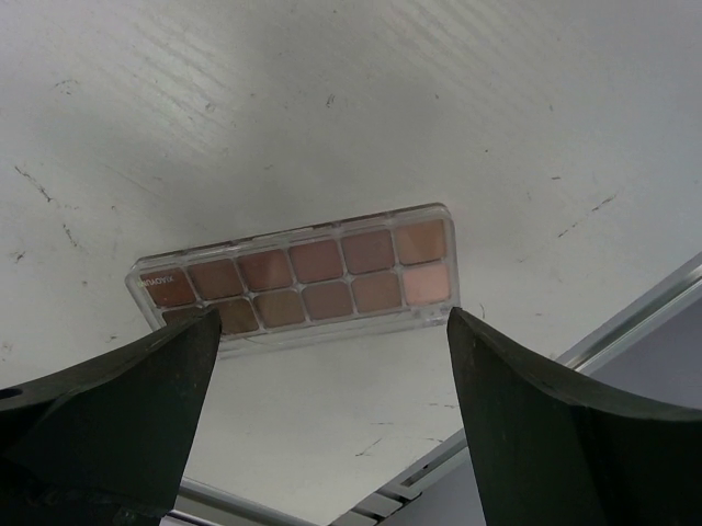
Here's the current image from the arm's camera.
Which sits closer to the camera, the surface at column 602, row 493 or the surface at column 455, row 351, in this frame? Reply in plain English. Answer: the surface at column 602, row 493
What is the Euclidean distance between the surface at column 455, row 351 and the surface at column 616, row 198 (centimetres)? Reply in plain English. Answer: Close to 9.1 centimeters.
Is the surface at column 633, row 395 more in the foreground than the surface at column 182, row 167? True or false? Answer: true
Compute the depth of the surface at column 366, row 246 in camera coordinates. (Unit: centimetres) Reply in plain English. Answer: 17.1 centimeters or so.
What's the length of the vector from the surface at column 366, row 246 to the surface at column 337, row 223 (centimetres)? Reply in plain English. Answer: roughly 1.5 centimeters
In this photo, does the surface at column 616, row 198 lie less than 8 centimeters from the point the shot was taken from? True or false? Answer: false
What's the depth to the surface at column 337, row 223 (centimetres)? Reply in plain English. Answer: Roughly 16.9 centimeters from the viewpoint.
